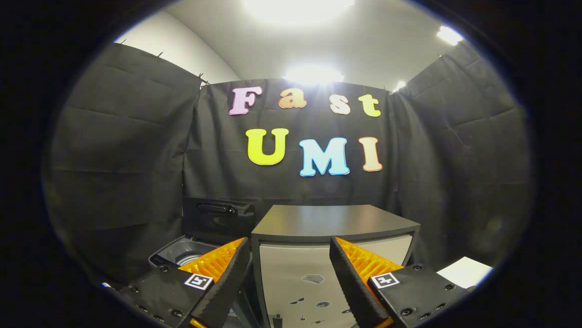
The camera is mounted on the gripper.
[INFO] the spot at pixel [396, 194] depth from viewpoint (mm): 1104
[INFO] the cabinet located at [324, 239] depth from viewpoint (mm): 288
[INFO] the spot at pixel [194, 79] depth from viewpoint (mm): 1184
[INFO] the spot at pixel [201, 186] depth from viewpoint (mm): 1054
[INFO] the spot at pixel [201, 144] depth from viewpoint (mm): 1106
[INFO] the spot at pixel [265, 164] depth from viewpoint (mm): 1185
